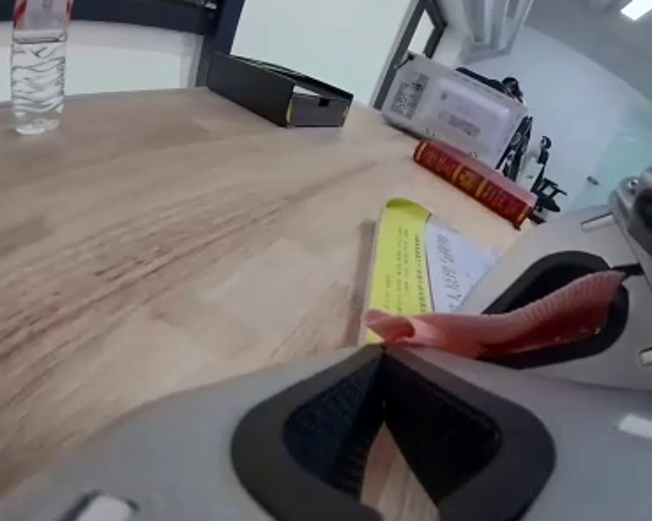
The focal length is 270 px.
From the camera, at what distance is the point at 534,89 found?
253.1 centimetres

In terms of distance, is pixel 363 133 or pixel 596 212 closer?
pixel 596 212

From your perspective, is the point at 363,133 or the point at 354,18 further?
the point at 354,18

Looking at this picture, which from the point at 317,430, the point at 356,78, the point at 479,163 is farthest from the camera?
the point at 356,78

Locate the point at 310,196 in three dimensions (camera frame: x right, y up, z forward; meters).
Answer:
(-0.018, 0.066, 0.275)

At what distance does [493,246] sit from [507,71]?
4202 millimetres

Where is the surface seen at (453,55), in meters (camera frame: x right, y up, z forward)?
(1.421, 2.409, 2.323)

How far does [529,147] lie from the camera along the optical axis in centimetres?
289.2

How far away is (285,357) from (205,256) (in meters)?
0.085

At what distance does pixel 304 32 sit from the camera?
3.345 feet

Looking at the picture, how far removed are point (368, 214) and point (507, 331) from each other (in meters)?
0.210

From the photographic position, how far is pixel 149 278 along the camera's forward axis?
0.151 metres

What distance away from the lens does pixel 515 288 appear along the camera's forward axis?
10.9cm

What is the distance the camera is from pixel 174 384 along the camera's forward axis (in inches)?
4.56

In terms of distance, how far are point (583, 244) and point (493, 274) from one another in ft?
0.157

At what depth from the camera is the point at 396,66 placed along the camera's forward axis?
1935 millimetres

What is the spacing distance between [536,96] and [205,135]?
4.356 m

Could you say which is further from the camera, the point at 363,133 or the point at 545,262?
the point at 363,133

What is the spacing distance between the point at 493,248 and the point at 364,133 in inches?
16.78

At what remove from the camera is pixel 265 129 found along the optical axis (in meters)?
0.397

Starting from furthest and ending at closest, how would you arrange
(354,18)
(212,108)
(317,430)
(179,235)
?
(354,18) > (212,108) > (179,235) > (317,430)

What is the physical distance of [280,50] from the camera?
987mm

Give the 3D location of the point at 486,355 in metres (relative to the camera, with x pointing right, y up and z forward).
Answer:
(0.068, -0.045, 0.103)
